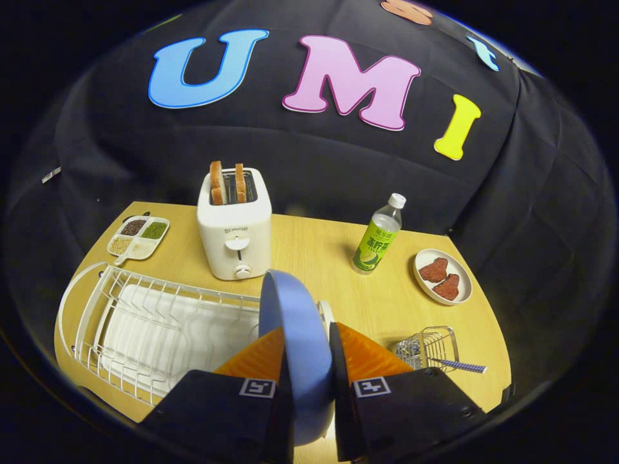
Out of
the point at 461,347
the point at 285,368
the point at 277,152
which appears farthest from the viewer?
the point at 277,152

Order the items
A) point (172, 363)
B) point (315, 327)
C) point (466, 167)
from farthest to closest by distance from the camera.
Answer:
point (466, 167)
point (172, 363)
point (315, 327)

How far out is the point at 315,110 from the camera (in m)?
0.44

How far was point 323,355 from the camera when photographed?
0.294ft

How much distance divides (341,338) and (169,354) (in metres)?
0.30

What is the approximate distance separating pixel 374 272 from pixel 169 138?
664mm

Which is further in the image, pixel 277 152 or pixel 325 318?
pixel 277 152

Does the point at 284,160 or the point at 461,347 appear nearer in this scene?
the point at 461,347

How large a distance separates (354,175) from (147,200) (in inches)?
26.66

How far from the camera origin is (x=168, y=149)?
0.44 m

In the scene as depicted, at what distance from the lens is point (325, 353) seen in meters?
0.09

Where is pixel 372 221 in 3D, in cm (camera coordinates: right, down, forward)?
(12.1, -2.4, 39.4)

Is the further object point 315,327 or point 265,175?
point 265,175

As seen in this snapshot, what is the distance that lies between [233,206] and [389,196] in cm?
54.2

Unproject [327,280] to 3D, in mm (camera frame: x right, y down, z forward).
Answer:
(39, 117, 436)

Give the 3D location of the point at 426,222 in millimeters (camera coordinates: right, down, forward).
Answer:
(503, -51, 812)

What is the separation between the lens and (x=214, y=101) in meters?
0.38

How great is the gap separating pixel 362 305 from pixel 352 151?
0.45 m

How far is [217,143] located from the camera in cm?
46.3

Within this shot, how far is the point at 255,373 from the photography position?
73 mm

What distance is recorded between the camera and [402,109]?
0.46 metres

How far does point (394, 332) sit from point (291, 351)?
346 millimetres

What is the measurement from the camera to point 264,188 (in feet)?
1.22
